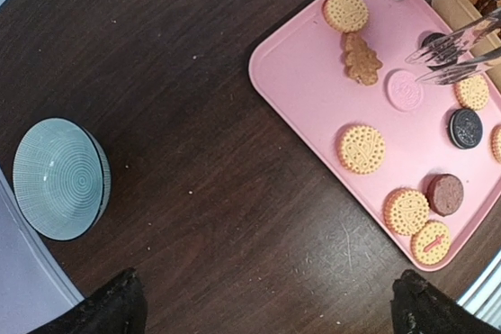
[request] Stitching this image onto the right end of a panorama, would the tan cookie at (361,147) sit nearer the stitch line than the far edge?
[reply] No.
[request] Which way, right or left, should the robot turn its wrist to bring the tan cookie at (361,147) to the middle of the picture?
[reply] Right.
